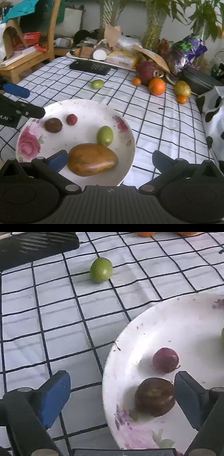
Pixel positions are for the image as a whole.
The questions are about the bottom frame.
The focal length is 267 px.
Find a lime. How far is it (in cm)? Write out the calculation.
Position in the image: (100, 269)
Endpoints: (90, 268), (112, 272)
Apparent size = √((112 − 90)² + (272 − 268)²) = 22 px
True size ≈ 2.8 cm
Distance = focal length × true size ÷ apparent size = 267 × 2.8 ÷ 22 = 34.0 cm
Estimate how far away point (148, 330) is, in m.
0.250
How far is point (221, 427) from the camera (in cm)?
7.2
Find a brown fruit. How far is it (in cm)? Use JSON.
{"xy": [155, 396], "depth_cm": 19.6}
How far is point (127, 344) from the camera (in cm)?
23.2
